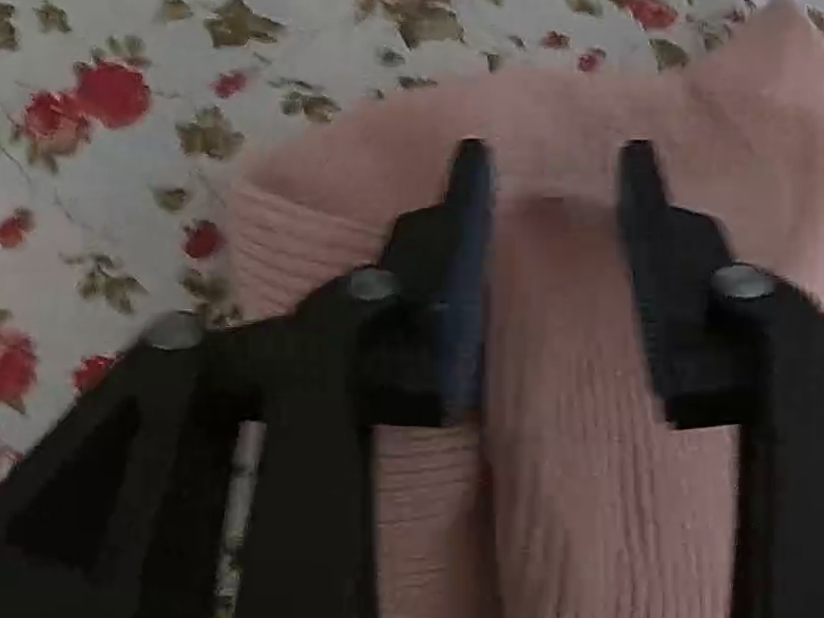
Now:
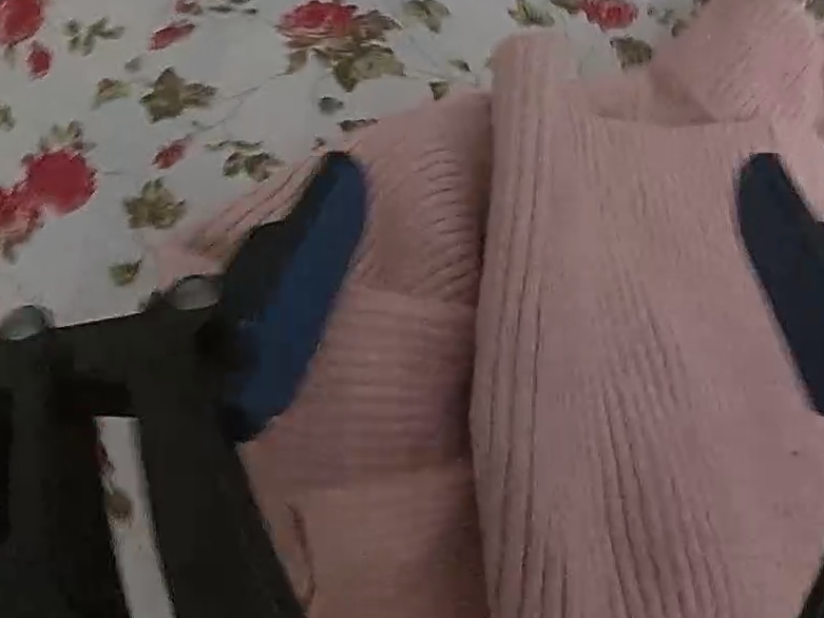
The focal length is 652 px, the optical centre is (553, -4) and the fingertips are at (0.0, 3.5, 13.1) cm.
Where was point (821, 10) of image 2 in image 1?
out of view
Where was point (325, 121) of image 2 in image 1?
[384, 74]
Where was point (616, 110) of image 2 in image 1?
[648, 109]
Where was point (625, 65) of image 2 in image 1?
[660, 67]
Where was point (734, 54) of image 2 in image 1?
[763, 76]
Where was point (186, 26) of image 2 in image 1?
out of view
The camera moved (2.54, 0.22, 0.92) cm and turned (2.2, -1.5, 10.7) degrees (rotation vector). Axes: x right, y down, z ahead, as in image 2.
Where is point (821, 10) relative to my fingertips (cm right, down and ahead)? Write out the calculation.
Match in image 1: out of view, so can't triangulate
Depth by eye ≈ 29.0 cm
Right of the camera ≈ 12.7 cm
Down from the camera ≈ 0.6 cm
From the fingertips = (right, down, depth) - fingertips = (12.7, 0.6, 29.0) - (0.0, 3.5, 13.1) = (12.7, -2.9, 15.9) cm
Would closing now pinch that exact spot? no
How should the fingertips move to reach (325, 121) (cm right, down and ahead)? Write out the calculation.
Match in image 1: (384, 74)
Lens distortion: too large to triangulate
Depth by eye ≈ 16.7 cm
Right of the camera ≈ -6.2 cm
Down from the camera ≈ 3.4 cm
From the fingertips = (right, down, depth) - fingertips = (-6.2, 3.4, 16.7) - (0.0, 3.5, 13.1) = (-6.2, -0.1, 3.6) cm
Would closing now pinch that exact spot? no
